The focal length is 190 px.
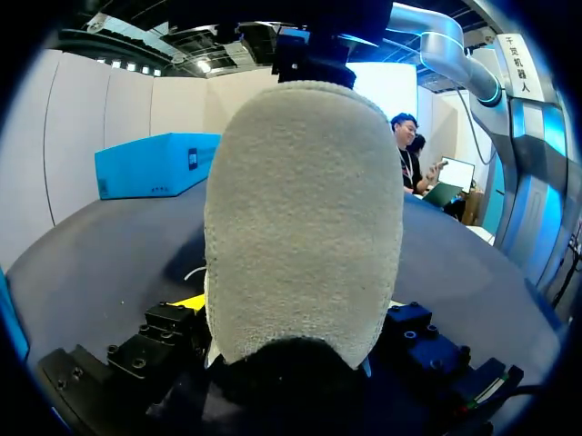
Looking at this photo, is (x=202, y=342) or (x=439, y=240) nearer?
(x=202, y=342)

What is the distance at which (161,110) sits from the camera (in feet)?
5.666

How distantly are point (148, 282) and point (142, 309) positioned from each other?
0.110ft

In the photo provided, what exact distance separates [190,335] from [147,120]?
8.790 feet

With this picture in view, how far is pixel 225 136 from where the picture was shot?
0.049 meters

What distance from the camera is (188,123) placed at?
6.797 feet

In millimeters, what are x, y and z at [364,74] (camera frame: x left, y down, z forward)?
(-746, -1479, 1379)

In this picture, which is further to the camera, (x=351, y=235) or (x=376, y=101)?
(x=376, y=101)

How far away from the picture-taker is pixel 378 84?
1346 millimetres

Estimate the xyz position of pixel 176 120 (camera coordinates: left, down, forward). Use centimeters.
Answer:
(146.8, -133.8, 194.2)

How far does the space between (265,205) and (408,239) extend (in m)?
0.265

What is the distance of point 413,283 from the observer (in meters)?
0.153

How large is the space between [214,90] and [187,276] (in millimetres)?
2817

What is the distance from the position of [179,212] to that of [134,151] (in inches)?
8.73

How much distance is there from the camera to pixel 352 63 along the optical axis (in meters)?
1.383

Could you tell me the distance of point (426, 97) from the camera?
157.9 centimetres

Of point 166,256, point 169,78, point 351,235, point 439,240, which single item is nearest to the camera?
point 351,235

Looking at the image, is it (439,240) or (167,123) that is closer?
(439,240)

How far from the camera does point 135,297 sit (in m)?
0.114

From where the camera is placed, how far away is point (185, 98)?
6.192ft

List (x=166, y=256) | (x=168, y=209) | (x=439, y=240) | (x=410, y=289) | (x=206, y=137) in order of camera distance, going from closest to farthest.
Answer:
(x=410, y=289)
(x=166, y=256)
(x=439, y=240)
(x=168, y=209)
(x=206, y=137)

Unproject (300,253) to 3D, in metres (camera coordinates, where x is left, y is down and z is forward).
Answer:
(-0.003, 0.008, 0.047)

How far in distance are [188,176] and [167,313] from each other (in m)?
0.436
